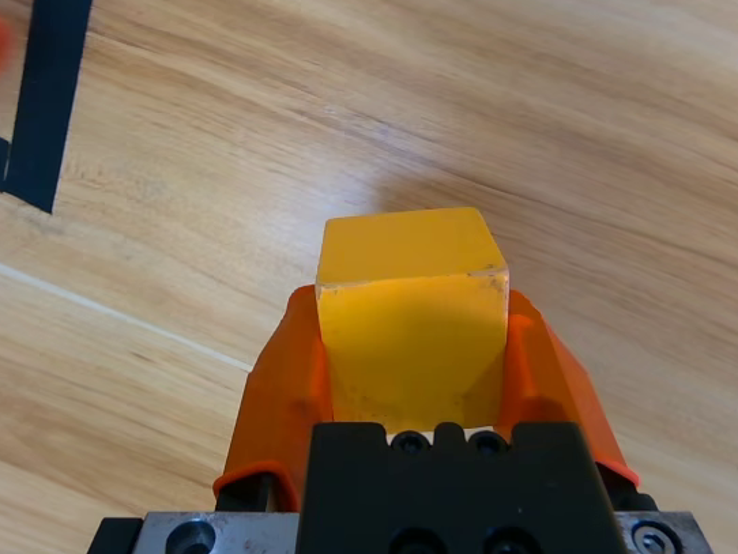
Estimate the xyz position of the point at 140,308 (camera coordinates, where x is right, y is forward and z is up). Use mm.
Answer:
(-87, 207, -12)

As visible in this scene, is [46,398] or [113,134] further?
[46,398]

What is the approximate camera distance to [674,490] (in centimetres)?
19.7

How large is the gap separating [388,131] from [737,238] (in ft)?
0.392

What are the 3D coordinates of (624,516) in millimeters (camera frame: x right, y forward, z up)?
(38, 78, -36)

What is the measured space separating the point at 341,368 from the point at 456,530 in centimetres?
5.7

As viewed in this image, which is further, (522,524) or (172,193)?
(172,193)

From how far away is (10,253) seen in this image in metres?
0.209

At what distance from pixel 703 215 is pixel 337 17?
0.440 ft

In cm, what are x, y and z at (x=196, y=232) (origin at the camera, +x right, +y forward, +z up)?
(-6.2, 19.5, 1.6)

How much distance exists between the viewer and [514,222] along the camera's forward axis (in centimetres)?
17.8

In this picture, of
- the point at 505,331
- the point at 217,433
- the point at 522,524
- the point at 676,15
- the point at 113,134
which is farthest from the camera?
the point at 217,433

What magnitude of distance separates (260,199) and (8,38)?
101 millimetres

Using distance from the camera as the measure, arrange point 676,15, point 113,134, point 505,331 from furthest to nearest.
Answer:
point 113,134 → point 676,15 → point 505,331

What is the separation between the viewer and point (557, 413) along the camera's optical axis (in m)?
0.095

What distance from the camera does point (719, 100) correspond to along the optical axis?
158 mm

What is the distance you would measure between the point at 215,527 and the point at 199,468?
0.534 ft

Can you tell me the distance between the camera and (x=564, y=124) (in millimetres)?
167

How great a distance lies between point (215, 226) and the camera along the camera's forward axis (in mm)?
194

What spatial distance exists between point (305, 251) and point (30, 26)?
0.393ft

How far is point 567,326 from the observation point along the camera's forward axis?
0.185 metres

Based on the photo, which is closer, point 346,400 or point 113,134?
point 346,400

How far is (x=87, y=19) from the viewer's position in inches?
7.07
